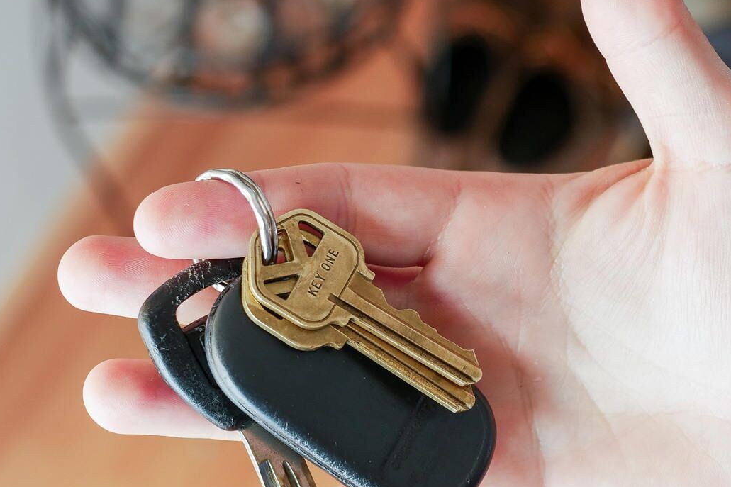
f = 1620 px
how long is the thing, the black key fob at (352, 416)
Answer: 2.5 in.
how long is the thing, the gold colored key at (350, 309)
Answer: 2.1 in.
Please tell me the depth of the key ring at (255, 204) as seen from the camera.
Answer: 12.7 in.
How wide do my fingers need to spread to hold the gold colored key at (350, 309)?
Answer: 0.8 in.
